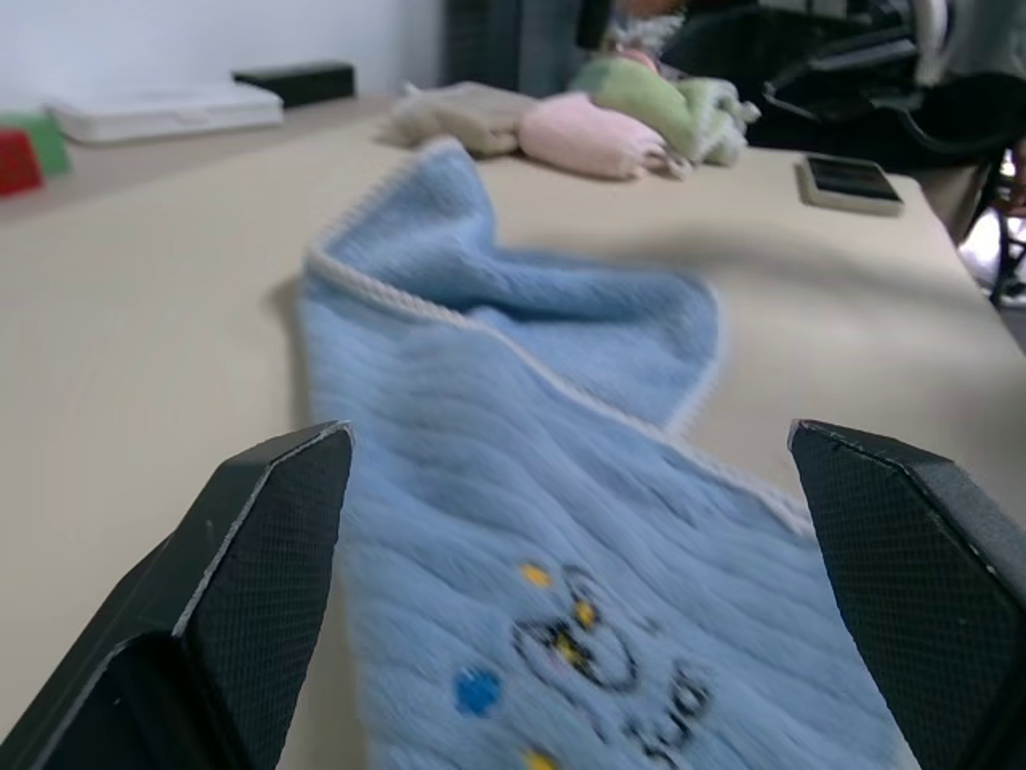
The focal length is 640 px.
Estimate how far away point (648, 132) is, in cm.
57.0
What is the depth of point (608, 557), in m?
0.177
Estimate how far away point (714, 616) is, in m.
0.170
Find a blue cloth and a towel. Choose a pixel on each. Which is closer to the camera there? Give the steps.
Blue cloth: pixel (574, 597), depth ≈ 16.3 cm
Towel: pixel (589, 140), depth ≈ 56.4 cm
Comparison: 16.3 < 56.4
Closer: blue cloth
